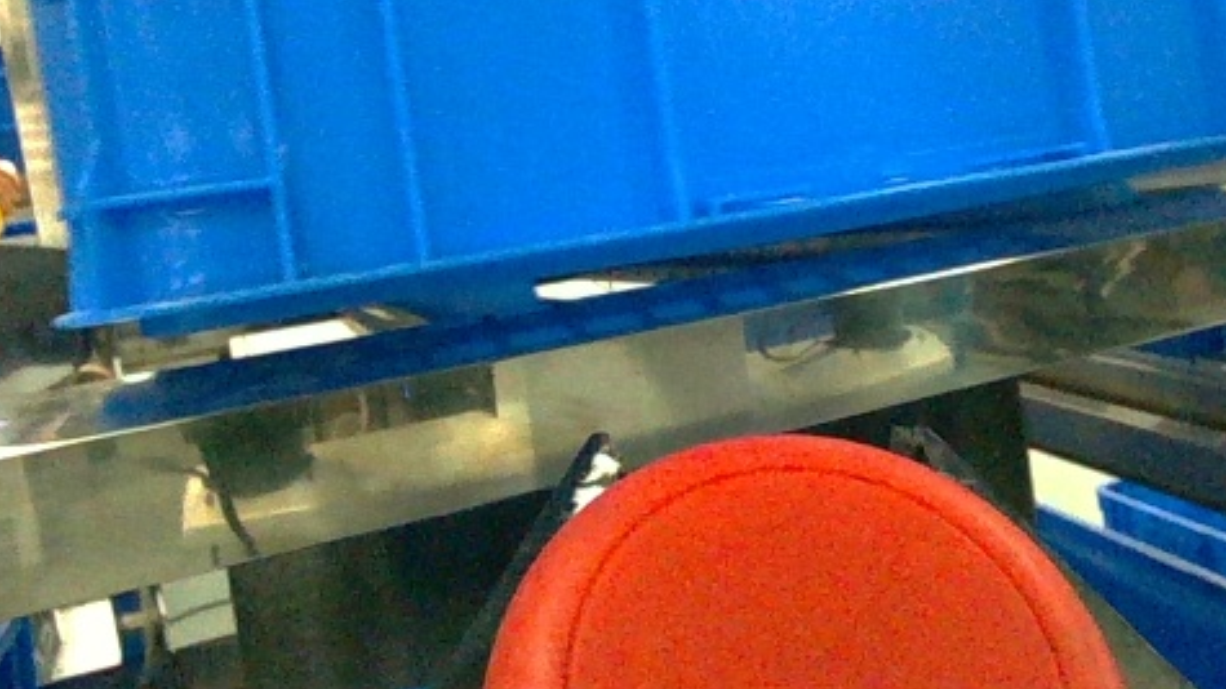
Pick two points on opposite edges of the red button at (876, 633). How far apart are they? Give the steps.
True size ~ 3.7 cm
Endpoints: (499, 633), (1098, 633)
Size in pixels = 1098 - 499 = 599 px
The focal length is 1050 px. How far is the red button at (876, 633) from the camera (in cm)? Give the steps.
Distance from the camera = focal length * true size / size in pixels = 1050 * 3.7 / 599 = 6.5 cm
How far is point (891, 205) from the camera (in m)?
0.272
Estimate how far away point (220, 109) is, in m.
0.223
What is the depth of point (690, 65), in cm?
26.0
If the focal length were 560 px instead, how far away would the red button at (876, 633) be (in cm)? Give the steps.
Distance from the camera = focal length * true size / size in pixels = 560 * 3.7 / 599 = 3.5 cm
